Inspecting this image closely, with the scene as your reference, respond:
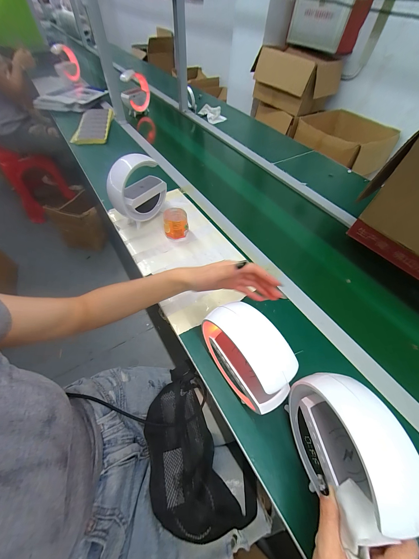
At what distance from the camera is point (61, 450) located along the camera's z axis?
229mm

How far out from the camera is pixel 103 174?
892mm

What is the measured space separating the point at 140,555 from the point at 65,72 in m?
2.091

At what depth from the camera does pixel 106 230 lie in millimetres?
1390

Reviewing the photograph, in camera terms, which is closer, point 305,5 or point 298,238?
point 298,238

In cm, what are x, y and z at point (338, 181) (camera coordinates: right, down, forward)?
(50.1, -38.1, 81.1)

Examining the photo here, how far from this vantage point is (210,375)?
1.216ft

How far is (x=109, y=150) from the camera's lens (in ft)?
2.773

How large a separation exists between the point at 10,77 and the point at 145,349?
1.763 metres

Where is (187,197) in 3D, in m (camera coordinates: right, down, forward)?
(-0.070, -0.259, 0.662)

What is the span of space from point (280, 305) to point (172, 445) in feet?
1.175

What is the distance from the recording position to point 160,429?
0.413 metres

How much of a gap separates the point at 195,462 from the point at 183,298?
31.4 centimetres

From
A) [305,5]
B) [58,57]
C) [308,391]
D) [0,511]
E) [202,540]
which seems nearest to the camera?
[0,511]

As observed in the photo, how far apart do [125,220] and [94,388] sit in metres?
0.418

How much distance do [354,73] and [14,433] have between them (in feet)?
7.843

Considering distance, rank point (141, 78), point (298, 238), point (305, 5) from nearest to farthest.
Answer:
point (298, 238)
point (141, 78)
point (305, 5)

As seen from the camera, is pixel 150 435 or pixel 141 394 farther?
pixel 141 394

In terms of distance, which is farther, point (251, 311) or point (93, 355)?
point (93, 355)

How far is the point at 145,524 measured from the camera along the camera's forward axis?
1.188ft

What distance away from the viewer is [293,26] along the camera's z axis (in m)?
1.566

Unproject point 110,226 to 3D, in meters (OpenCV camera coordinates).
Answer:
(-0.641, -0.341, 1.352)

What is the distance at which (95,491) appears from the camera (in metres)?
0.337
